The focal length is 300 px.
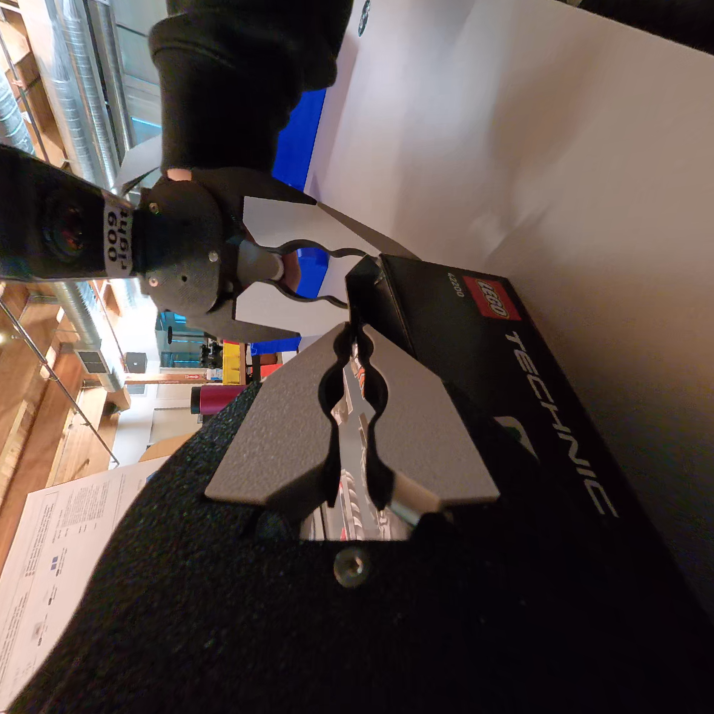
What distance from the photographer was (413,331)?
0.137m

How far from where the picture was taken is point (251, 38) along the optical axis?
189 mm

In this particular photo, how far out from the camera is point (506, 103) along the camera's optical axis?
0.631ft

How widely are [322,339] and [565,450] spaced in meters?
0.115

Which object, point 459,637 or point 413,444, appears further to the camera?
point 413,444

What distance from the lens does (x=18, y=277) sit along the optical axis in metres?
0.106

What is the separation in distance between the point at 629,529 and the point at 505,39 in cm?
28.3

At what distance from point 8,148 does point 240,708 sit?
0.157 meters

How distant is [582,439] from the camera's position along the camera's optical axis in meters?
0.137

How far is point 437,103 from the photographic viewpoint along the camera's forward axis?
257mm

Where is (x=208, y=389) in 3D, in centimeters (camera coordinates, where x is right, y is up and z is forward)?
(-30.3, -6.7, 61.5)

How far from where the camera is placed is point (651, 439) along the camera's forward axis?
0.407 feet

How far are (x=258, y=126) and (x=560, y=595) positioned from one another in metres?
0.290

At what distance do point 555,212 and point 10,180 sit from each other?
0.745 feet

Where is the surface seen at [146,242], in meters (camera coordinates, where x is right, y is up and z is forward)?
(-0.124, 0.067, 0.178)

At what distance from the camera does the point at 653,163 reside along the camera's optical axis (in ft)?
0.414

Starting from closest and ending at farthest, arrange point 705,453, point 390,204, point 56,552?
1. point 705,453
2. point 390,204
3. point 56,552

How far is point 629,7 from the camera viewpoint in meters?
0.138

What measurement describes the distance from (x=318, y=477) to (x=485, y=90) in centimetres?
26.9

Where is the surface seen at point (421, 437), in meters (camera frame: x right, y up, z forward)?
(0.017, -0.021, 0.078)

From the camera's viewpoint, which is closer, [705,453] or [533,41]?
[705,453]

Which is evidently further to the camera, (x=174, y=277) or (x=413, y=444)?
(x=174, y=277)

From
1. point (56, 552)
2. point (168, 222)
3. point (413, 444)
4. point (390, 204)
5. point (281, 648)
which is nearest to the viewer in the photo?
point (281, 648)
